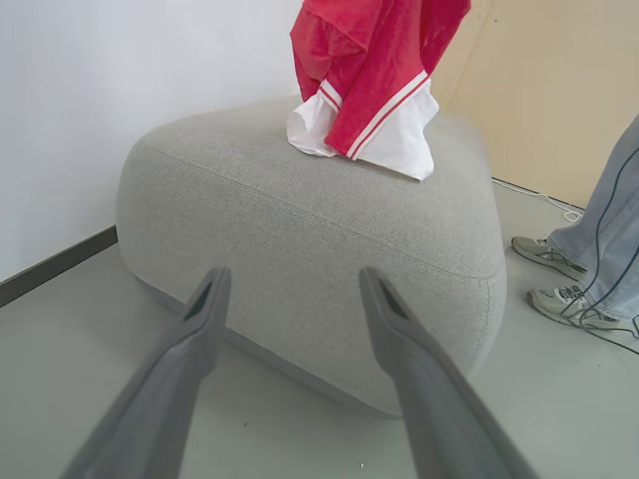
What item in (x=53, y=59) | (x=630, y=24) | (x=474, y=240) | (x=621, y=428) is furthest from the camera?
(x=630, y=24)

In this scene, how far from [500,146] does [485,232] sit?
1.535 m

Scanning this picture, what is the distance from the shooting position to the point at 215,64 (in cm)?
76.7

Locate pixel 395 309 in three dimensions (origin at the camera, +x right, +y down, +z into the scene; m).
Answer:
(0.019, 0.018, 0.085)

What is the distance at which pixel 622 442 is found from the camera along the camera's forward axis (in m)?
0.609

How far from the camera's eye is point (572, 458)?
1.842 ft

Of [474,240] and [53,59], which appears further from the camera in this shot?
[53,59]

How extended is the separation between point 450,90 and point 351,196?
5.122ft

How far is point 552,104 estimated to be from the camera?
1.509 m

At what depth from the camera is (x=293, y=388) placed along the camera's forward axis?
0.539m

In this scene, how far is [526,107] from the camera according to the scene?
5.090ft

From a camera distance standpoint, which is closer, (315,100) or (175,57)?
(315,100)

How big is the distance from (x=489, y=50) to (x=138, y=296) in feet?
5.764

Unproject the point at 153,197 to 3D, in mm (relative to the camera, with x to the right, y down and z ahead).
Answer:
(-221, -56, 419)

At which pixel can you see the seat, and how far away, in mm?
(303, 219), 370 mm

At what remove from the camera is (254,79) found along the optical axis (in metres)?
0.948

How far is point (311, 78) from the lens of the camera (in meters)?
0.405

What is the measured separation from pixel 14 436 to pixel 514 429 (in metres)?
0.760
